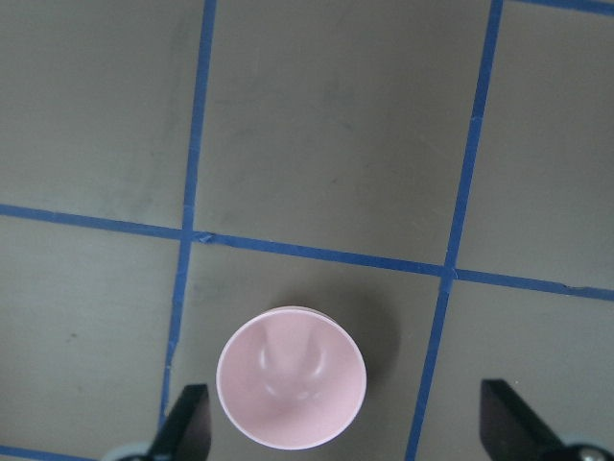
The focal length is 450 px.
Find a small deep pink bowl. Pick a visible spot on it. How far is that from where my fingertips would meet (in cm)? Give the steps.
Where the fingertips would meet: pixel (342, 392), depth ≈ 16.0 cm
Small deep pink bowl: pixel (291, 383), depth ≈ 41.2 cm
Ahead = object depth - fingertip depth = 41.2 - 16.0 = 25.2 cm
Right of the fingertips ≈ -2.8 cm
Down from the fingertips ≈ 8.2 cm
Total distance = sqrt(ahead^2 + right^2 + down^2) = sqrt(25.2^2 + (-2.8)^2 + 8.2^2) = 26.6 cm
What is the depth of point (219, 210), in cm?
39.2
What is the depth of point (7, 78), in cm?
37.8
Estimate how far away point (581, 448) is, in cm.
10.6
